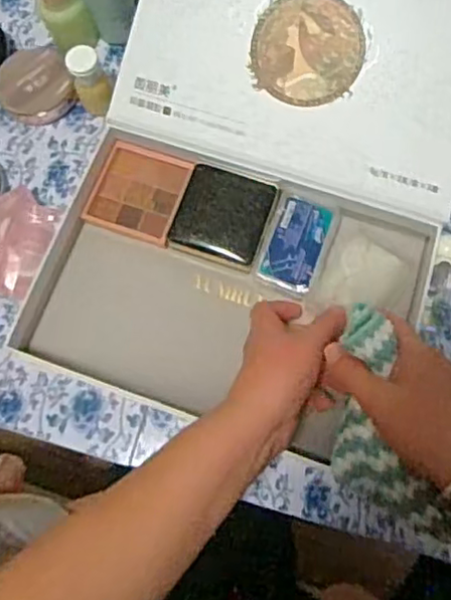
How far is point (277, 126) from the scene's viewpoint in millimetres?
480

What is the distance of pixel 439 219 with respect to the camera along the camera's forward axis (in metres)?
0.479

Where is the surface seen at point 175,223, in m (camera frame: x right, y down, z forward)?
(-0.040, -0.065, 0.504)

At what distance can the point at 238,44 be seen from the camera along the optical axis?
18.56 inches

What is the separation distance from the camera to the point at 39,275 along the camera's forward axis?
19.37 inches

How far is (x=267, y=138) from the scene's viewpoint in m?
0.483

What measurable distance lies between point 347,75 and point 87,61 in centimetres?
21.3

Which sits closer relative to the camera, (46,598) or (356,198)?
(46,598)

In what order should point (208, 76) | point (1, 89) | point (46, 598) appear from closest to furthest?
1. point (46, 598)
2. point (208, 76)
3. point (1, 89)

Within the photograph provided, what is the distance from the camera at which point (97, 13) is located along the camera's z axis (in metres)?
0.527

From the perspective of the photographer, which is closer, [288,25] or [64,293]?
[288,25]

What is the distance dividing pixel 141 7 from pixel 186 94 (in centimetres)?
8.0

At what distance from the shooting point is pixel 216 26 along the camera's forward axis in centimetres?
47.2

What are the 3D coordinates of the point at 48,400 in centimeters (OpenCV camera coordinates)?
(-13.4, 6.9, 51.2)

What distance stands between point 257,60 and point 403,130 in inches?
4.97

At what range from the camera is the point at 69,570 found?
1.140ft

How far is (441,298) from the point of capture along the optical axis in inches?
19.96

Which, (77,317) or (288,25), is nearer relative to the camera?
(288,25)

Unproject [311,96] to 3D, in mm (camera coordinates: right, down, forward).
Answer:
(67, -161, 470)

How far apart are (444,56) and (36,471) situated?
802 mm

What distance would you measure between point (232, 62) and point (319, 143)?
95 millimetres

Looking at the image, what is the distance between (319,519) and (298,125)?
288mm

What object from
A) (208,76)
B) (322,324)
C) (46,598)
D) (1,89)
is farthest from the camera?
(1,89)
